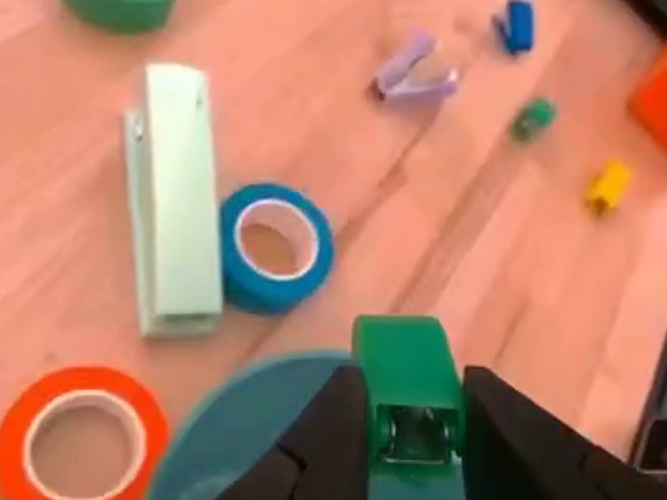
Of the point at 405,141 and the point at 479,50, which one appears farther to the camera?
the point at 479,50

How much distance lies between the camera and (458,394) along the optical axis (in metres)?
0.101

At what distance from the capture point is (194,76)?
282mm

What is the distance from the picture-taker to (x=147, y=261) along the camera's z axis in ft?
0.892

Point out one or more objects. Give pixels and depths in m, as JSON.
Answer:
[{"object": "blue tape", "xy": [274, 248], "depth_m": 0.322}, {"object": "small green block", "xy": [405, 381], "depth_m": 0.103}]

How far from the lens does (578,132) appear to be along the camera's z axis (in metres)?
0.485

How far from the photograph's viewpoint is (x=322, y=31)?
40.7 cm

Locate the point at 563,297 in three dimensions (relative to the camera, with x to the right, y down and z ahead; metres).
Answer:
(0.153, 0.032, 0.404)

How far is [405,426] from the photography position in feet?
0.328

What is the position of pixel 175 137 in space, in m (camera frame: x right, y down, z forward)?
(-0.067, -0.048, 0.269)

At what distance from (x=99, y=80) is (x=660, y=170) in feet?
1.448

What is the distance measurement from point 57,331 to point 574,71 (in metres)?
0.446

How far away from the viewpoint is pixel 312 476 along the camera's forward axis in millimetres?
66

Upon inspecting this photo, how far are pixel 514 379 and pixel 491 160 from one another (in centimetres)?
15.4

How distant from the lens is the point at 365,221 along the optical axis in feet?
1.177

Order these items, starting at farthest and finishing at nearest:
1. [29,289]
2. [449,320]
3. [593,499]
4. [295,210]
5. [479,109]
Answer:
[479,109] → [449,320] → [295,210] → [29,289] → [593,499]

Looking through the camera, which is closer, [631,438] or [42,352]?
[42,352]

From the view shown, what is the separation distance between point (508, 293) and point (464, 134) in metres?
0.117
